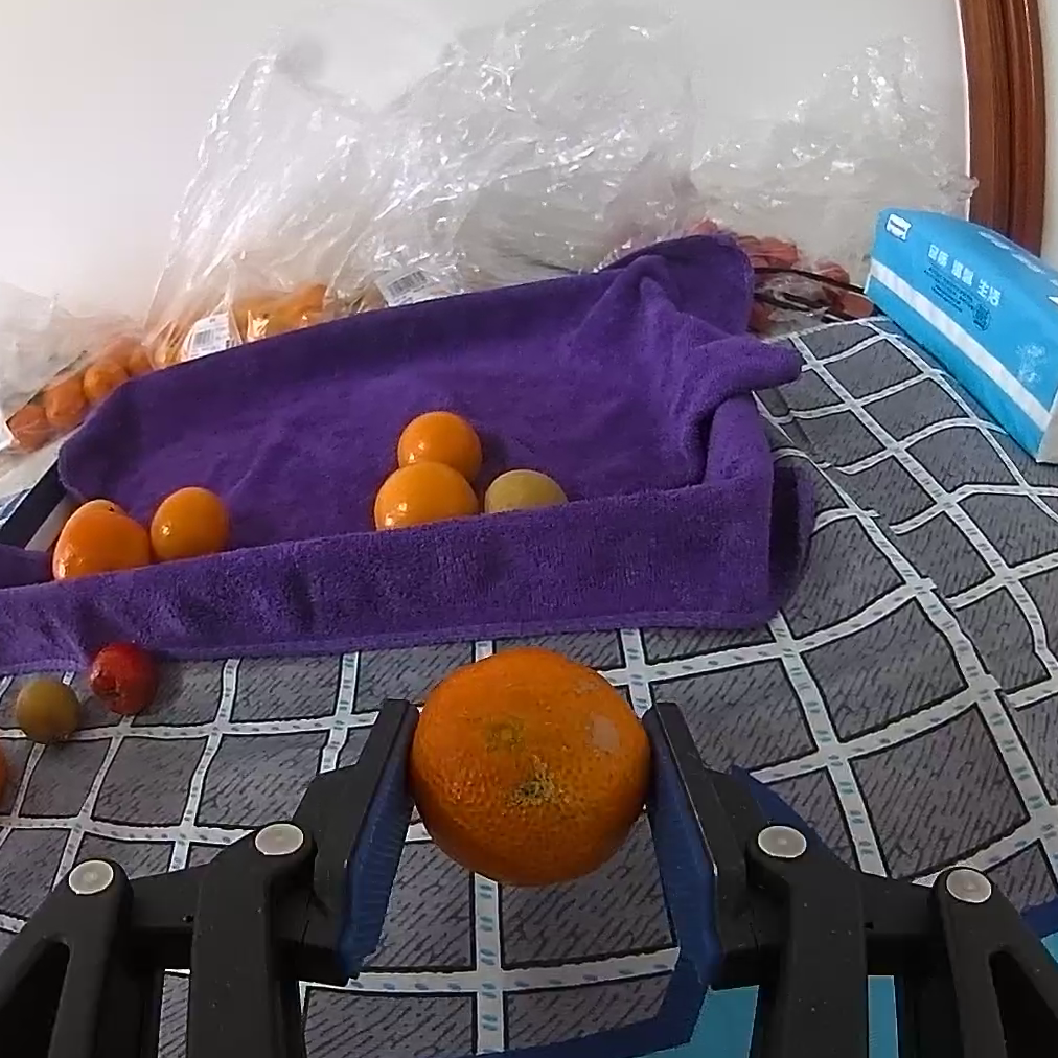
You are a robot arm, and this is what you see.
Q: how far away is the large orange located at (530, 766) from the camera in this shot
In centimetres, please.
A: Depth: 9.4 cm.
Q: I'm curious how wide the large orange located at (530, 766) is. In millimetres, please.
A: About 40 mm, judging by the image.
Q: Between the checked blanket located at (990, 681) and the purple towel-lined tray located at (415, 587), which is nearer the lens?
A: It's the checked blanket.
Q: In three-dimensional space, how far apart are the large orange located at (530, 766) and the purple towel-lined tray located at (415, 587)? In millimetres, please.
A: Roughly 93 mm.
